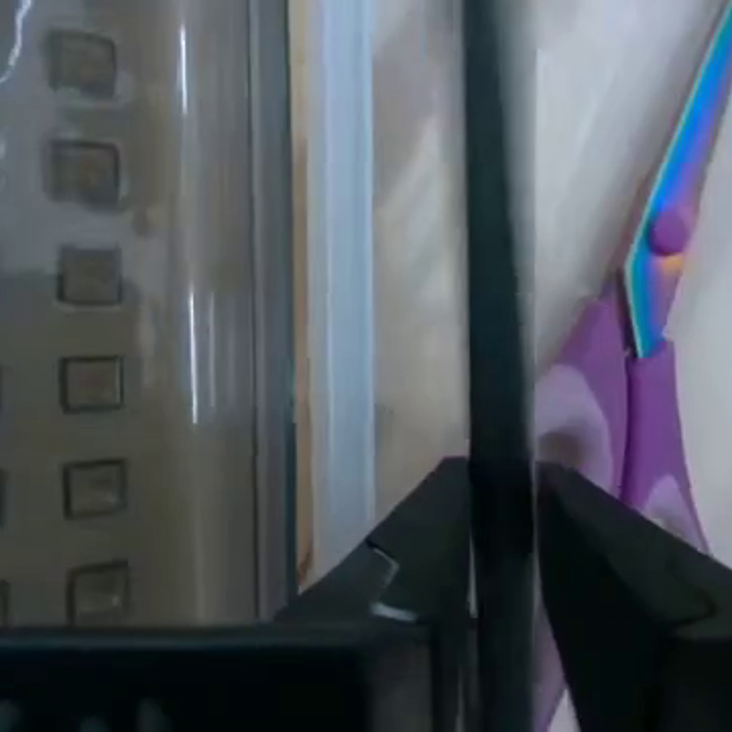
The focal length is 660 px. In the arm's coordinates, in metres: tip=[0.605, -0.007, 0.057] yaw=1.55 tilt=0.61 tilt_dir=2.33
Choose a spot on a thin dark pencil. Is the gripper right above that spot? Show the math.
Thin dark pencil: at (493, 267)
Going straight down, the gripper lands at: (503, 487)
Offset right in the image: about 0.006 m
Offset up in the image: about 0.040 m
Image right, in the arm's axes = (cos(yaw), sin(yaw)) = (cos(1.55), sin(1.55)) = (0.021, 1.000)
Image up, in the arm's axes = (-sin(yaw), cos(yaw)) = (-1.000, 0.021)
Move = offset right * image right + offset up * image up = 0.006 * (0.021, 1.000) + 0.040 * (-1.000, 0.021) = (-0.040, 0.007) m
Goal = tip + move = (0.605, -0.007) + (-0.040, 0.007) = (0.565, 0.000) m
Distance to move = sqrt((-0.040)^2 + 0.007^2) = 0.041 m
Lined up (within 0.02 m)? 0.041 >= 0.02, so no
